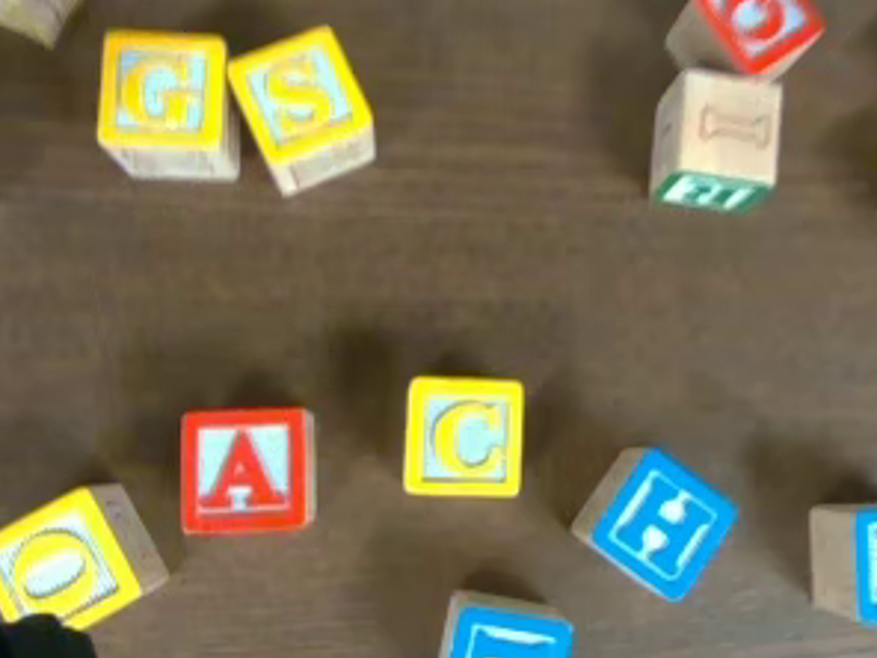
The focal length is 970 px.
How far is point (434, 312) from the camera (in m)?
0.285
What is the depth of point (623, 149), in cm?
30.1
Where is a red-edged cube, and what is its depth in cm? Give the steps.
Location: (247, 443)
Endpoints: (185, 472), (312, 472)
Size in the image = 312 - 185 = 127 px
Real size ≈ 3.1 cm
Depth = focal length · real size / size in the image = 970 · 3.1 / 127 = 23.7 cm
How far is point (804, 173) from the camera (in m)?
0.310
